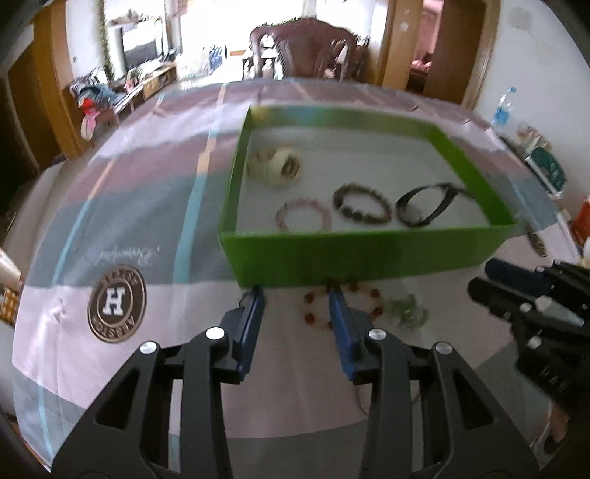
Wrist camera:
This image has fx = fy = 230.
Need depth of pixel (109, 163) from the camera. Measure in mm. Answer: The camera is 300 millimeters from pixel (109, 163).
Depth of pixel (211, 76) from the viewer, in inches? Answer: I'd say 128.6 inches.
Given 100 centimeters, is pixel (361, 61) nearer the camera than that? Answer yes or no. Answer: No
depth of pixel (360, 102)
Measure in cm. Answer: Around 47.0 centimeters.
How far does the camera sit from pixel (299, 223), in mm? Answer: I'd say 223 millimeters.
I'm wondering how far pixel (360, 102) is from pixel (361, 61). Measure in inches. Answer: Around 86.2 inches, point to point.
